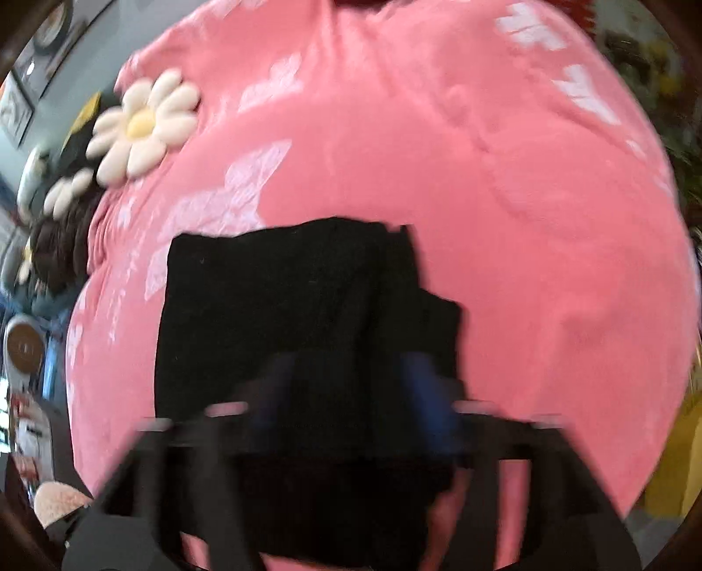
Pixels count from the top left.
the black garment located at (285, 307) depth value = 19.4 centimetres
more remote of the surface at (494, 134) and the surface at (535, 183) = the surface at (494, 134)
the surface at (448, 205) depth = 25.0 centimetres
the surface at (120, 320) depth estimate = 28.4 centimetres
closest to lens, the surface at (342, 261) or the surface at (428, 132) = the surface at (342, 261)
